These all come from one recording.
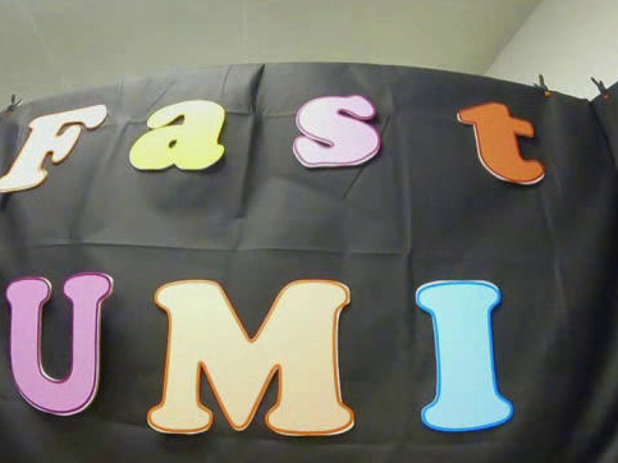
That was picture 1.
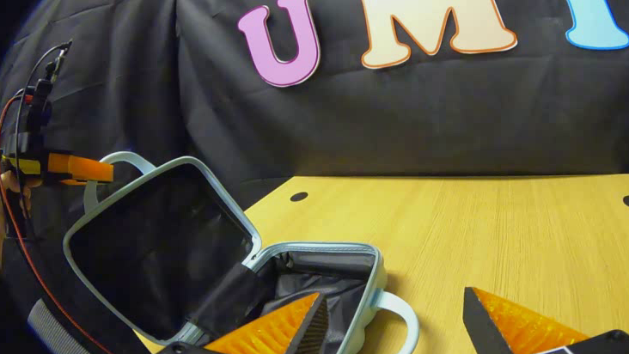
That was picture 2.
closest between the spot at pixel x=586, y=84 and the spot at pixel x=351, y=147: The spot at pixel x=586, y=84
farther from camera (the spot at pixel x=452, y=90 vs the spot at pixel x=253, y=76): The spot at pixel x=253, y=76
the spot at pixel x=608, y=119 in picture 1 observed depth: 0.47 m
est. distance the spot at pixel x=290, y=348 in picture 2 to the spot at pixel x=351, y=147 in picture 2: 0.60 m
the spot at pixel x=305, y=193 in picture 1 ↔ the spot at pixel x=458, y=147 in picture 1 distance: 0.19 m
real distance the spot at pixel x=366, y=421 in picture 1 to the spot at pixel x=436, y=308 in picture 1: 0.13 m
